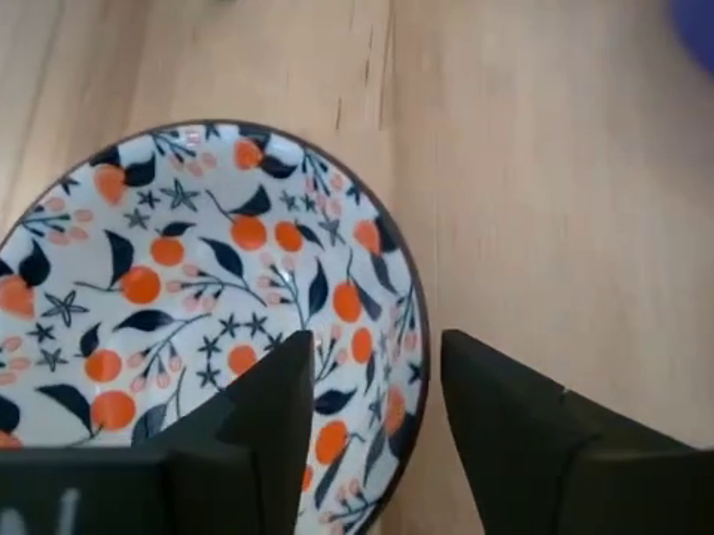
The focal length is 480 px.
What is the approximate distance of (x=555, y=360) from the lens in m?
0.153

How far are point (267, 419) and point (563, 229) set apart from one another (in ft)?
0.434

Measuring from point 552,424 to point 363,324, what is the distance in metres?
0.067

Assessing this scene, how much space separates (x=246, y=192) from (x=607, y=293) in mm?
117

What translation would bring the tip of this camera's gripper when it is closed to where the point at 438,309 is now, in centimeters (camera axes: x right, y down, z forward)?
(2.1, -0.6, 5.3)

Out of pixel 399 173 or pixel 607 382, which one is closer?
pixel 607 382

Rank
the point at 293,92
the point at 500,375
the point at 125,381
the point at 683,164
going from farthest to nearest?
1. the point at 293,92
2. the point at 683,164
3. the point at 125,381
4. the point at 500,375

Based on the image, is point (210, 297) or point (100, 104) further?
point (100, 104)

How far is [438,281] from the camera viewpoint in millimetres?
165

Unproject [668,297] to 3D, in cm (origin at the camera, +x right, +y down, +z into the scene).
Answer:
(9.7, 1.0, 15.4)

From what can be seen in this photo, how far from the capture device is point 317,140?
187 millimetres

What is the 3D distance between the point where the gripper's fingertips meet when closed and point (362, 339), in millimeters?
19

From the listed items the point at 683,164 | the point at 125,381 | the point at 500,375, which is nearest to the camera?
the point at 500,375

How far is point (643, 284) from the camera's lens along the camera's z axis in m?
0.156

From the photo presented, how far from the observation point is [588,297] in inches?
6.18

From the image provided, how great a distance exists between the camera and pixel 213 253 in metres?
0.148

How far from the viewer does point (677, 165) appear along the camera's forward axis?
165 millimetres

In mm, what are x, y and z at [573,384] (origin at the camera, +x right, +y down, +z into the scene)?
(66, 36, 150)

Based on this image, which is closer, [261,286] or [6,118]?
[261,286]

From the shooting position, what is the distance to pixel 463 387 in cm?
9.2

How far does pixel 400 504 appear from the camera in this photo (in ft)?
0.482

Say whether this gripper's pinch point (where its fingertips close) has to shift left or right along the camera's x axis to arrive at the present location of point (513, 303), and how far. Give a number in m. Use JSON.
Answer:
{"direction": "right", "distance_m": 0.046}

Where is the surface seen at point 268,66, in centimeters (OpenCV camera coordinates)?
(-3.7, -8.4, 20.1)

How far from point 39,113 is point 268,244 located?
14.9cm

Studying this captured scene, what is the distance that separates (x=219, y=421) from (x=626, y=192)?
156 millimetres

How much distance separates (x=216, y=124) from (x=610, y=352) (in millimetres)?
135

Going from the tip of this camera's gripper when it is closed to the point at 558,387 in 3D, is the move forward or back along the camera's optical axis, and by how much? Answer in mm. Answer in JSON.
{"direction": "back", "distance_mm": 31}
